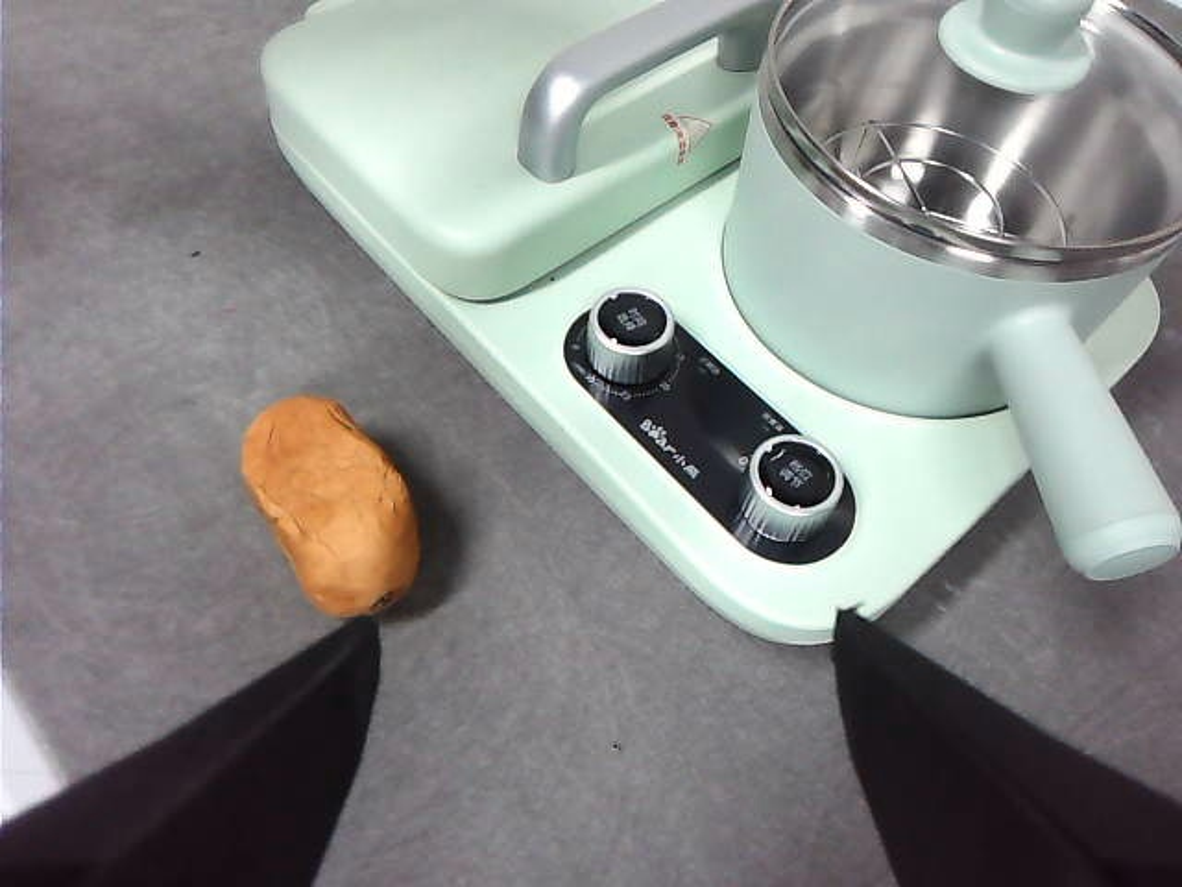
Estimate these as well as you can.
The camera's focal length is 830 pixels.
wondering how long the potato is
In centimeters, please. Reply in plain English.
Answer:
About 9.0 centimeters, I think.
